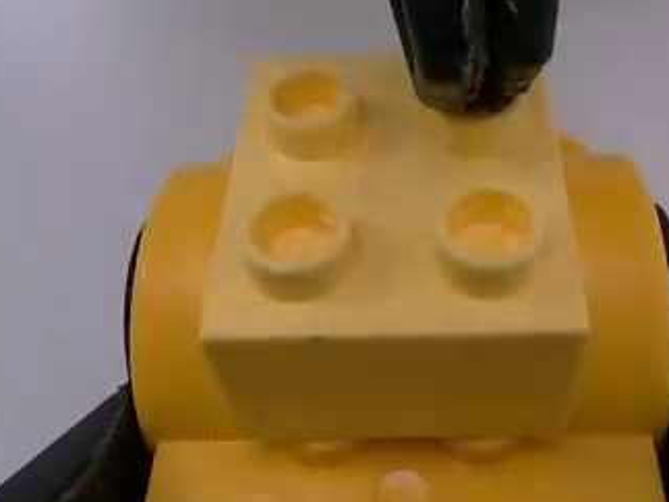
1. open gripper how much for the pale block, in m? Digits only.
0.031
